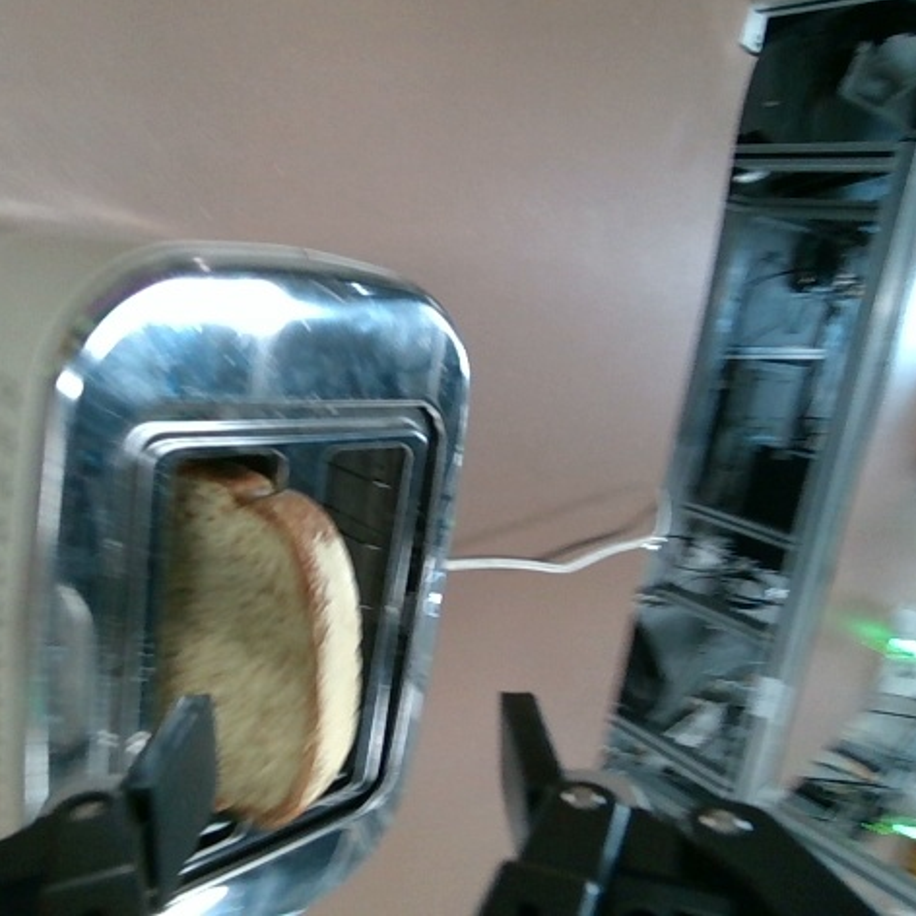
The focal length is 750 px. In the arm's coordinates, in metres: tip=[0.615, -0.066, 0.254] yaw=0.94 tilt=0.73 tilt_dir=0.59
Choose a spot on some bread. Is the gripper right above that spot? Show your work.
Bread: pixel (261, 596)
Spot straight below the gripper: (203, 597)
Gap right in the image ≈ 0.011 m
Gap up in the image ≈ 0.002 m
Image right, in the arm's axes = (cos(yaw), sin(yaw)) = (cos(0.94), sin(0.94)) = (0.590, 0.808)
Image up, in the arm's axes = (-sin(yaw), cos(yaw)) = (-0.808, 0.590)
Move = gap right × image right + gap up × image up = 0.011 × (0.590, 0.808) + 0.002 × (-0.808, 0.590) = (0.005, 0.010) m
Goal = tip + move = (0.615, -0.066) + (0.005, 0.010) = (0.620, -0.056) m
Length of the move = √(0.005² + 0.010²) = 0.011 m
Lined up (within 0.02 m)? 0.011 < 0.02, so yes
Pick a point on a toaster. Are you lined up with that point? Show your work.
Toaster: pixel (88, 363)
Spot straight below the gripper: (203, 597)
Gap right in the image ≈ -0.021 m
Gap up in the image ≈ 0.071 m
Image right, in the arm's axes = (cos(yaw), sin(yaw)) = (cos(0.94), sin(0.94)) = (0.590, 0.808)
Image up, in the arm's axes = (-sin(yaw), cos(yaw)) = (-0.808, 0.590)
Move = gap right × image right + gap up × image up = -0.021 × (0.590, 0.808) + 0.071 × (-0.808, 0.590) = (-0.070, 0.025) m
Goal = tip + move = (0.615, -0.066) + (-0.070, 0.025) = (0.545, -0.041) m
Length of the move = √((-0.070)² + 0.025²) = 0.074 m
Lined up (within 0.02 m)? 0.074 ≥ 0.02, so no
